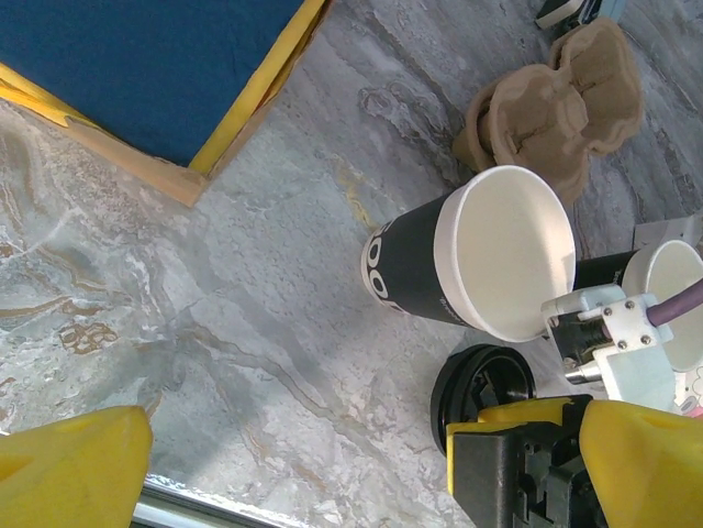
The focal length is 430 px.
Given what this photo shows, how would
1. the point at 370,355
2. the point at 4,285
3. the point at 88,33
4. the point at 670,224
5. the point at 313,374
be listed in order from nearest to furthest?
the point at 88,33
the point at 4,285
the point at 313,374
the point at 370,355
the point at 670,224

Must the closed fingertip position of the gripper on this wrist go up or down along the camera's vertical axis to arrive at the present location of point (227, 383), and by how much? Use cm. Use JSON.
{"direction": "down", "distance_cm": 3.4}

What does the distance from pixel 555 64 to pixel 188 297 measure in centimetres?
32.7

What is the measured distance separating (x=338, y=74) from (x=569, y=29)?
257 mm

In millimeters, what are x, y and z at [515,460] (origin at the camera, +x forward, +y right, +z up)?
(200, 74, -91)

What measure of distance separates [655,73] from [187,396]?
598 millimetres

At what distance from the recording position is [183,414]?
0.778 ft

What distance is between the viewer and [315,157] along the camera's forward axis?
28.6 centimetres

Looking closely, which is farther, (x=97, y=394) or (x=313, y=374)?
(x=313, y=374)

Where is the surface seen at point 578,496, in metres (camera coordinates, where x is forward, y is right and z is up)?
(0.169, 0.088, -0.092)

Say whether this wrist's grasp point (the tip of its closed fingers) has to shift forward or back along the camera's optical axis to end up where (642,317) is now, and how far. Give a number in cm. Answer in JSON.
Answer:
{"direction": "forward", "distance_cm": 7.9}

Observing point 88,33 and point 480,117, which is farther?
point 480,117

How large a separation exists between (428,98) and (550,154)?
111mm

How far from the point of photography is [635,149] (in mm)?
471

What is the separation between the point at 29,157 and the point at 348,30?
0.705 ft

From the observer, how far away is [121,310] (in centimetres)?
22.6

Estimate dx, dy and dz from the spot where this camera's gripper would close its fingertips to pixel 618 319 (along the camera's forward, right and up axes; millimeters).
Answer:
(83, 106, 12)

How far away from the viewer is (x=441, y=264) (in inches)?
8.04

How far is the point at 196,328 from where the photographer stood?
0.798ft

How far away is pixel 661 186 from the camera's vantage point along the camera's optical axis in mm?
492

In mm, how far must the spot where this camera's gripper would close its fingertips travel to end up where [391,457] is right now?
229

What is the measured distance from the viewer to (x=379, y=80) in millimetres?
314

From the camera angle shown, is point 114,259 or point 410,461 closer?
point 114,259

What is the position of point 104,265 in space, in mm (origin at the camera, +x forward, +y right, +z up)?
(224, -132, -1)

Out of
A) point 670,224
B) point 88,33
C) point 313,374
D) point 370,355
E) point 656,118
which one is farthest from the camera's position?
point 656,118

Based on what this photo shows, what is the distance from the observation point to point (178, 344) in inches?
9.37
